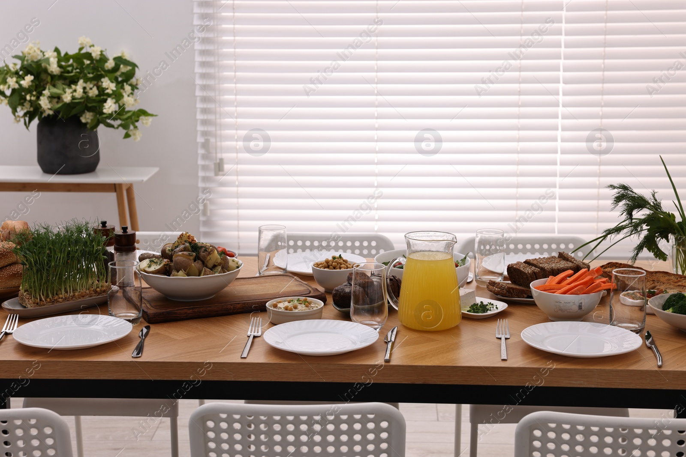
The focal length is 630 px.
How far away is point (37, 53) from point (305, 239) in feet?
4.16

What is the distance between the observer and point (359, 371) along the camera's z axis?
1127 millimetres

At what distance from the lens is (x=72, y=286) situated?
1.41 metres

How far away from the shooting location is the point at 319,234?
212 centimetres

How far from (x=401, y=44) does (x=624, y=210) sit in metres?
1.62

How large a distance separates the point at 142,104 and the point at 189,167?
0.36 m

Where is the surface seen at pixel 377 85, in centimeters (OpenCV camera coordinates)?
(16, -67, 290)

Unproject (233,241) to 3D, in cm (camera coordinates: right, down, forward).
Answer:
(-53, 6, 302)

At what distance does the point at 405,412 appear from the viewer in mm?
2357

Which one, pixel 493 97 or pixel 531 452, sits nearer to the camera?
pixel 531 452

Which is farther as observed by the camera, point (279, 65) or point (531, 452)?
point (279, 65)

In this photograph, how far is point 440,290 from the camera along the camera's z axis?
1.29 metres

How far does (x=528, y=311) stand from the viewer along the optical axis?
1.44 meters

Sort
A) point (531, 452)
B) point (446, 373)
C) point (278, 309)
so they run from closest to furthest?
1. point (531, 452)
2. point (446, 373)
3. point (278, 309)

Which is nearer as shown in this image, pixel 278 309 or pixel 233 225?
pixel 278 309

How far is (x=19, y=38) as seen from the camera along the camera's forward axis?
2.88 metres

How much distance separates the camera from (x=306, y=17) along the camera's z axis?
286 centimetres

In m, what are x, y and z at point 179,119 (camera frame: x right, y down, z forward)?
(-0.76, -0.51, 2.92)

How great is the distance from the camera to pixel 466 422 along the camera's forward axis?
2295mm

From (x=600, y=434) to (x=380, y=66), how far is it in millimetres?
2292

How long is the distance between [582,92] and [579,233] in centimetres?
66

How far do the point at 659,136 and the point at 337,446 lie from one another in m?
2.59

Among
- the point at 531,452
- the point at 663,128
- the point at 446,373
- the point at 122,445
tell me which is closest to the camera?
the point at 531,452
